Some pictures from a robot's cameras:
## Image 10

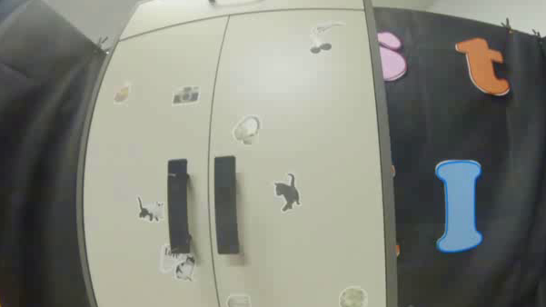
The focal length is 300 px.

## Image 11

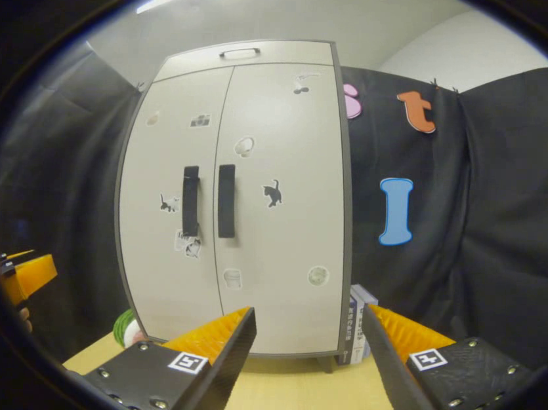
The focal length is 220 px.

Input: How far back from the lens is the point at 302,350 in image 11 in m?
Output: 0.386 m.
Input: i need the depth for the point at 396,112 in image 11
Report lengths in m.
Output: 0.781 m.
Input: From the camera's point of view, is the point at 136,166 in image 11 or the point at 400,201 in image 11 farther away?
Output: The point at 400,201 in image 11.
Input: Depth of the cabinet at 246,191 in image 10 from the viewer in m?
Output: 0.435 m.
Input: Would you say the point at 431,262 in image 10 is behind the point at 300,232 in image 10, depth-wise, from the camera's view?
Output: Yes.
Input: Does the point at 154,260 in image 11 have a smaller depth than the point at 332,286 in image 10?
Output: No.
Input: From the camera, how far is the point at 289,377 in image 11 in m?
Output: 0.382 m.
